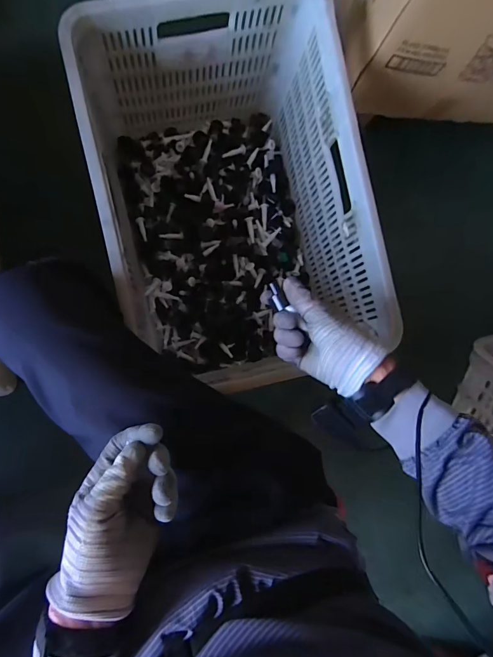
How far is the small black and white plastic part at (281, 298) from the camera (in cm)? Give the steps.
Edge pixels: (273, 281), (290, 312)
Real size ~ 4.3 cm
Size in pixels = sqrt((290 - 273)**2 + (312 - 281)**2) = 35 px
Focal length ~ 360 px
Depth = focal length * real size / size in pixels = 360 * 4.3 / 35 = 44.2 cm
